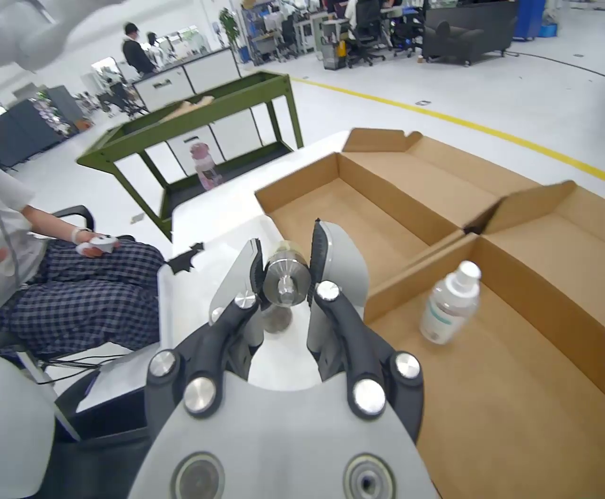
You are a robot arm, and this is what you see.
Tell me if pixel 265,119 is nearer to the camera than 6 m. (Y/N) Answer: Y
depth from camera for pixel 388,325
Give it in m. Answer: 0.296
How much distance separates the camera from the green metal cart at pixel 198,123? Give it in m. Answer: 0.720
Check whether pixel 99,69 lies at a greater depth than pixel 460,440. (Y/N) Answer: Y
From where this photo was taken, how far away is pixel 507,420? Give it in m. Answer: 0.199
